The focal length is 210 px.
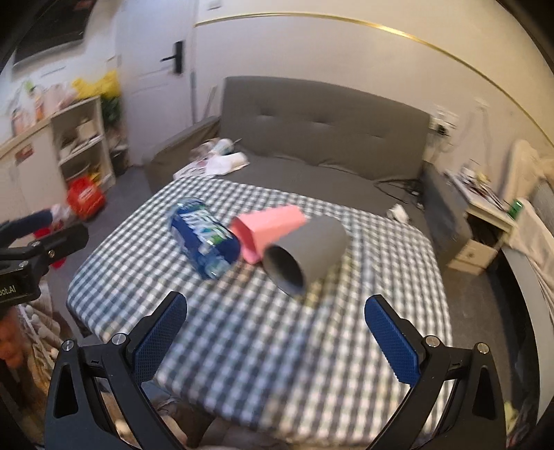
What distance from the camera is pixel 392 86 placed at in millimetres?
811

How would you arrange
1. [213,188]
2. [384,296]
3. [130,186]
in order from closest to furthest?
[384,296]
[213,188]
[130,186]

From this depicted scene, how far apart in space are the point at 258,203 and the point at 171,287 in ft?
0.75

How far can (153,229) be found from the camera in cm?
32.8

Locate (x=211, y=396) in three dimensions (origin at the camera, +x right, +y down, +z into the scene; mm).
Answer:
(-64, 160, 156)

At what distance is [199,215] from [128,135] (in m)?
2.00

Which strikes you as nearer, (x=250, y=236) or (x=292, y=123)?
(x=250, y=236)

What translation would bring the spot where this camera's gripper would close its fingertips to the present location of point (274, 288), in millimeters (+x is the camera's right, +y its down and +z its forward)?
(-4, 35, 136)

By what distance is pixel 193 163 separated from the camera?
1.00 m

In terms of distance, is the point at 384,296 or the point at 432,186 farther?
the point at 432,186

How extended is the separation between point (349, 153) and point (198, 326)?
1.04 metres

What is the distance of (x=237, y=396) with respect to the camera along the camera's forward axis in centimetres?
16.0

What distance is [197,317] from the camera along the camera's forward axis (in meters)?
0.22

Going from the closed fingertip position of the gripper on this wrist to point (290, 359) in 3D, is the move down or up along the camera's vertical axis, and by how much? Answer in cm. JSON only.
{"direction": "down", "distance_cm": 9.6}

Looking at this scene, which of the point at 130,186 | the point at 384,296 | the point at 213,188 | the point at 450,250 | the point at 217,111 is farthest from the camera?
the point at 130,186

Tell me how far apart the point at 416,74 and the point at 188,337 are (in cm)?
136.5

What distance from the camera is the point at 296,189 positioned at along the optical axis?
86.1 centimetres

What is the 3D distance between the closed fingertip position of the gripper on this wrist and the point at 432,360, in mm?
96

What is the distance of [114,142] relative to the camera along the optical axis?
1452 mm

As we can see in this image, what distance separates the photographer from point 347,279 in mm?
279

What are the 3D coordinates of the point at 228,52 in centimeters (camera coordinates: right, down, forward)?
(-29.4, -107.8, 91.3)

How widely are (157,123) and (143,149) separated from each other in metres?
0.33

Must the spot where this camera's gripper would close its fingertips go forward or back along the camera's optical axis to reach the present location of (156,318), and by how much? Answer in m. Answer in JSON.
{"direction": "back", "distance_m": 0.054}

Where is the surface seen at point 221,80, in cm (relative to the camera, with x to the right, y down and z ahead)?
(-34.4, -94.4, 104.1)

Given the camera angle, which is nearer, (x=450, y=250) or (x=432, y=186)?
(x=450, y=250)

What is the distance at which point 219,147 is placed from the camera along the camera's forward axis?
1.01 meters

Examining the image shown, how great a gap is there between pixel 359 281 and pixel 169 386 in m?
0.27
